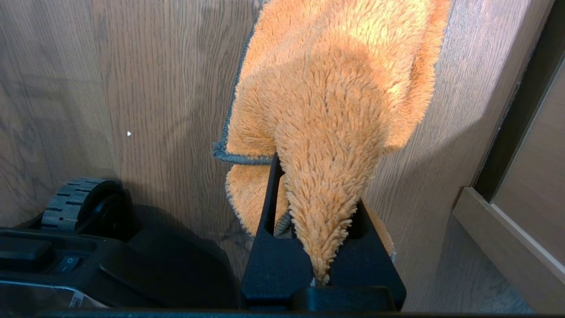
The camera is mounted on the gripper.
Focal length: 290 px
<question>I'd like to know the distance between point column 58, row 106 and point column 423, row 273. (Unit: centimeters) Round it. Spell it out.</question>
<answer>seventy-four centimetres</answer>
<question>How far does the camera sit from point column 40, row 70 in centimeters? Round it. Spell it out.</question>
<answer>forty-four centimetres</answer>
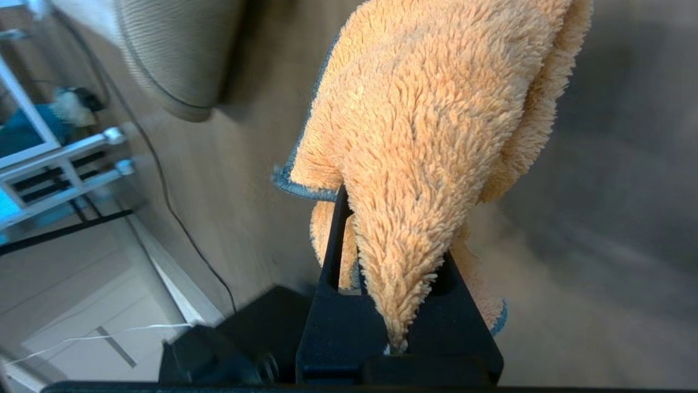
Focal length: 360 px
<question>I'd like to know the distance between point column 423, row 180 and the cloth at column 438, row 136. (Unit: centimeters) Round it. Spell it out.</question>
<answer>one centimetre</answer>
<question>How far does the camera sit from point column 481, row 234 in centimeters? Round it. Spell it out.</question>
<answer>thirty centimetres</answer>
